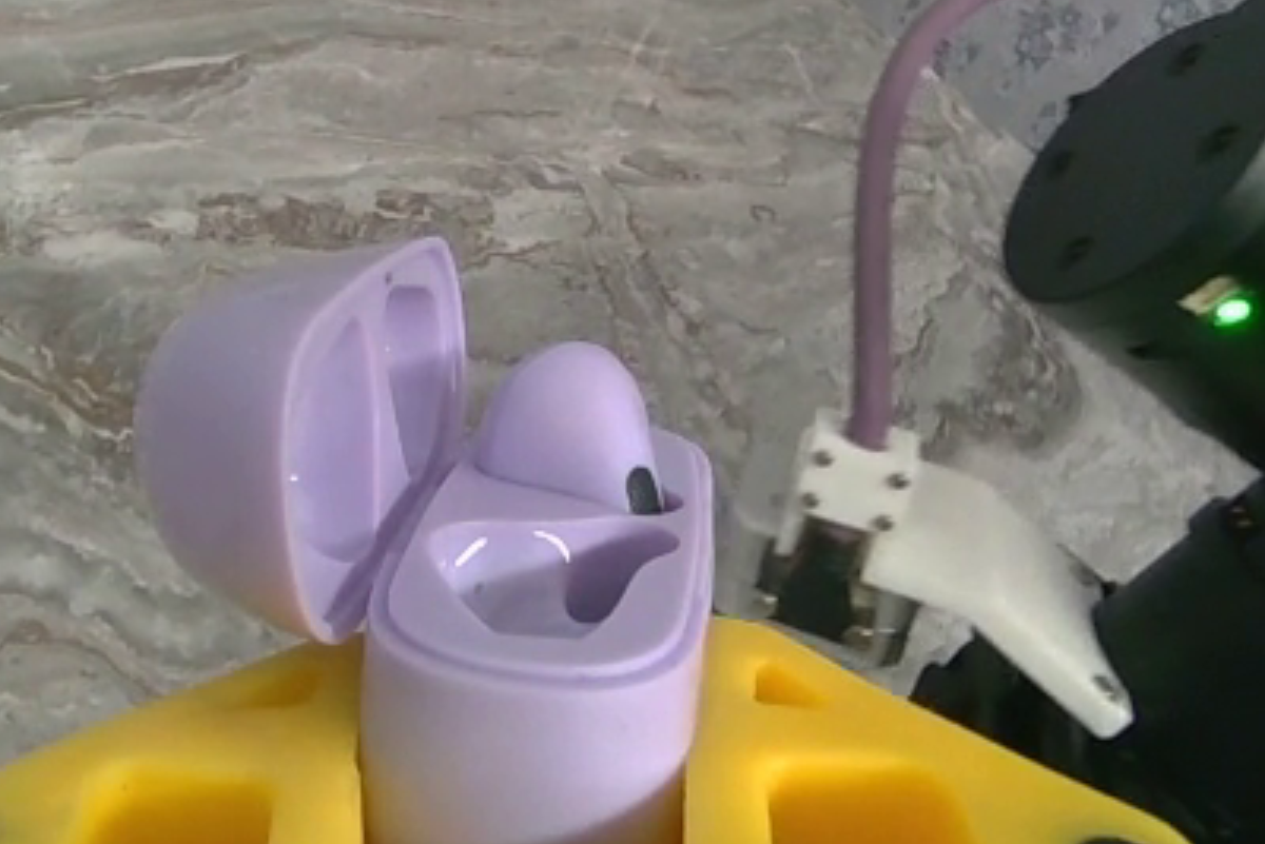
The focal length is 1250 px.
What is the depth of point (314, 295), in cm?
7.7
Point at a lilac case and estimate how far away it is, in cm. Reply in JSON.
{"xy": [532, 611], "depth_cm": 8.1}
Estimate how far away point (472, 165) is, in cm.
52.2
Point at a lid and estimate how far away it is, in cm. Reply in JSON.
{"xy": [302, 399], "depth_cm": 7.3}
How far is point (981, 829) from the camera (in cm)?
6.3
